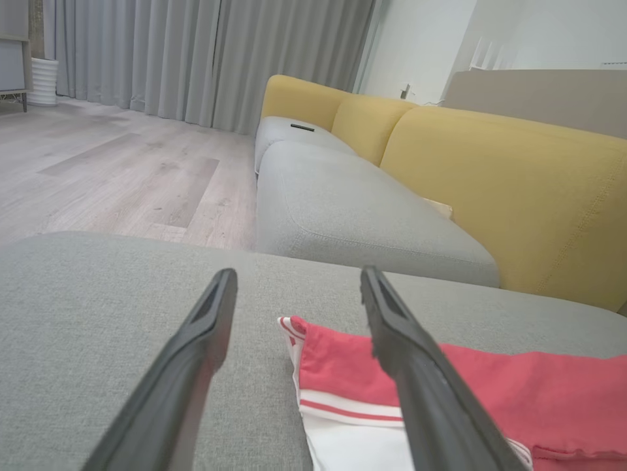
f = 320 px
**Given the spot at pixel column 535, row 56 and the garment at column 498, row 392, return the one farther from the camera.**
The spot at pixel column 535, row 56 is further.

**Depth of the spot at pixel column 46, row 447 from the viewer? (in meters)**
The spot at pixel column 46, row 447 sits about 0.164 m away.

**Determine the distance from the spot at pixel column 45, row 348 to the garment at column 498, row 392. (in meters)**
~0.369 m

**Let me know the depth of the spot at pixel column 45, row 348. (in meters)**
The depth is 0.222 m.

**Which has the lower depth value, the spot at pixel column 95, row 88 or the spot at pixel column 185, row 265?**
The spot at pixel column 185, row 265 is nearer the lens.

